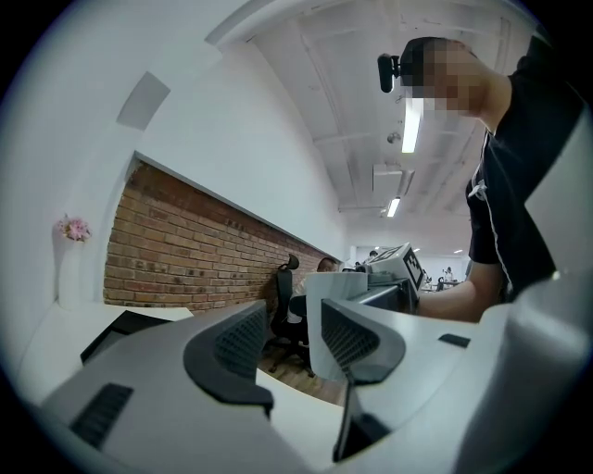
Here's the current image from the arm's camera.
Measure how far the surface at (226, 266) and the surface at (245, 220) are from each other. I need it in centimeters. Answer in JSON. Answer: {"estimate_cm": 39}
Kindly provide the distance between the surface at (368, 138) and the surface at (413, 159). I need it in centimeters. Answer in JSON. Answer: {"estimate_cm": 114}
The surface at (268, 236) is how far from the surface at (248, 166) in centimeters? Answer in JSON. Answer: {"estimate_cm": 69}
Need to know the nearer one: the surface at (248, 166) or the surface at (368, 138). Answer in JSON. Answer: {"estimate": "surface at (248, 166)"}
